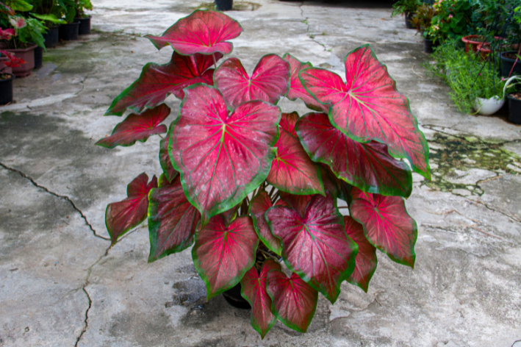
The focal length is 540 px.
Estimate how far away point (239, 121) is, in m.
1.19
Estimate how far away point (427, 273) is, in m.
1.53
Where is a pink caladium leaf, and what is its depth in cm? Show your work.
Pixel: (222, 148)
Opposite edges: (203, 224), (219, 92)
Size in the image = sqrt((219 - 203)^2 + (224 - 92)^2) = 133 px
Physical size ≈ 28.6 cm
Depth = focal length * physical size / size in the image = 540 * 28.6 / 133 = 116.1 cm
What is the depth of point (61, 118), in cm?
222.3
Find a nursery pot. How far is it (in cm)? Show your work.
Pixel: (27, 59)
Opposite edges: (21, 76), (29, 45)
Size in the image = sqrt((29 - 21)^2 + (76 - 45)^2) = 32 px
Physical size ≈ 15.8 cm
Depth = focal length * physical size / size in the image = 540 * 15.8 / 32 = 266.6 cm
